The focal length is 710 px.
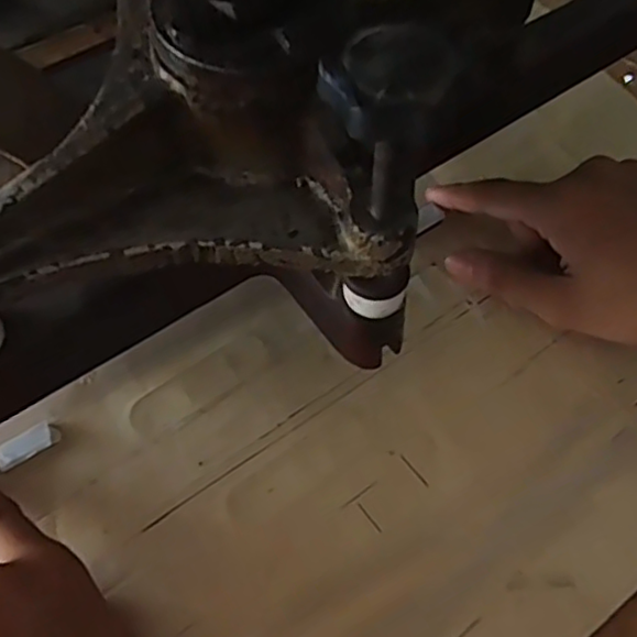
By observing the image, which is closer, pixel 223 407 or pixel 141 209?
pixel 141 209

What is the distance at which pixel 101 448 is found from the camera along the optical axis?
30.3cm

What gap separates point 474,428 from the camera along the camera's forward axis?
1.014 feet

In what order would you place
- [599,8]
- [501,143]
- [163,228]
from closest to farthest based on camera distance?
[163,228]
[599,8]
[501,143]

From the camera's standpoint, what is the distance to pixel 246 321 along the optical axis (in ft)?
1.092

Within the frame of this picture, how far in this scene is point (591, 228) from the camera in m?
0.297

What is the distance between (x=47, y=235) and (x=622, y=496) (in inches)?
9.50

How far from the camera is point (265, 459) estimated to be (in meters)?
0.299

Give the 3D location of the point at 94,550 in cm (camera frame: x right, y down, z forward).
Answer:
(-8.8, 9.1, 27.9)

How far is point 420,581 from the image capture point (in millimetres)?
275

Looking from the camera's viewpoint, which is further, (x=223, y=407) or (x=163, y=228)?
(x=223, y=407)

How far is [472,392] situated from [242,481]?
4.33 inches

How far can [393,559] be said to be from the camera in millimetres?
279

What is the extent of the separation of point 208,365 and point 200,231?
0.370 ft

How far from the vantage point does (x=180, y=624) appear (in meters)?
0.263

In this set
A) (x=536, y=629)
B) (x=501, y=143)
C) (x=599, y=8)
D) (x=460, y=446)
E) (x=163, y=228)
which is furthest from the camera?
(x=501, y=143)

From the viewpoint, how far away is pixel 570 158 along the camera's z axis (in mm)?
377

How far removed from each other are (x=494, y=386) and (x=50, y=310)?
19.0 centimetres

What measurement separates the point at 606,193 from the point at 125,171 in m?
0.199

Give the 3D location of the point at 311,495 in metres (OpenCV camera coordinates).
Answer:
(-0.003, 0.073, 0.291)

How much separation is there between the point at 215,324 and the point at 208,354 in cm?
1.6

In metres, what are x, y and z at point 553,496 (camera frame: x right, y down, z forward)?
(0.099, 0.075, 0.291)

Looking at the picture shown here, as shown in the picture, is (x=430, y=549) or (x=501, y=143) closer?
(x=430, y=549)
